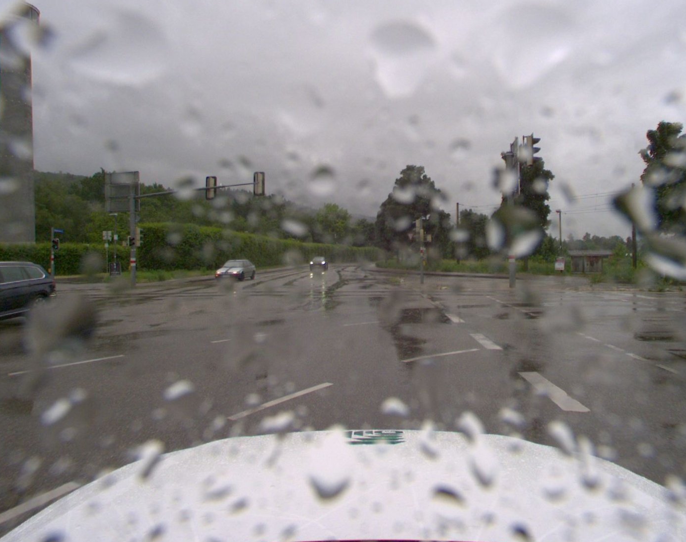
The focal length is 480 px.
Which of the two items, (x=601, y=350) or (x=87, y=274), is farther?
(x=87, y=274)

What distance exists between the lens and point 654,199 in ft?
89.9

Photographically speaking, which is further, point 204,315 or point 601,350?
point 204,315

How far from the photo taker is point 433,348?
785 cm

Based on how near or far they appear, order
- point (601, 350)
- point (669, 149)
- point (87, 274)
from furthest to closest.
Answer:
point (87, 274) → point (669, 149) → point (601, 350)

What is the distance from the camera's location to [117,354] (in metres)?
7.61

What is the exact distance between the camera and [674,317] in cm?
1080

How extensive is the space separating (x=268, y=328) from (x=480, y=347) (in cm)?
444

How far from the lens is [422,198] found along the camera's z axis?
1641 inches

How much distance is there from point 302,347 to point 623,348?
5089mm

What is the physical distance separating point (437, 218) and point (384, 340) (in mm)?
36541

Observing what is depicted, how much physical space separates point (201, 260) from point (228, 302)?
88.3 feet

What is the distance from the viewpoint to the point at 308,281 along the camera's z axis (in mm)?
28416

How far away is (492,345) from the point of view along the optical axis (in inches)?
310

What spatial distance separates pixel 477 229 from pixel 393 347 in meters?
74.8

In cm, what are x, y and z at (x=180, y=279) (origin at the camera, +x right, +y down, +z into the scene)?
(-1076, 51, 3226)

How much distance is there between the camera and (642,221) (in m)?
28.5

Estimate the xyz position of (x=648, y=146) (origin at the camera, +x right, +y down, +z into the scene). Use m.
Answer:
(19.86, -8.00, 30.46)

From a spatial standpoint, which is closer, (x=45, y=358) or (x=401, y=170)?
(x=45, y=358)

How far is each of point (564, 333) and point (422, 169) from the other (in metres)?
36.0

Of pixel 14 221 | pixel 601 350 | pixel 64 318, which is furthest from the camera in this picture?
pixel 14 221

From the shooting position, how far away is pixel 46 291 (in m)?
12.1

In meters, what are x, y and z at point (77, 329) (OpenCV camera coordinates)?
(-5.67, 1.22, 10.50)
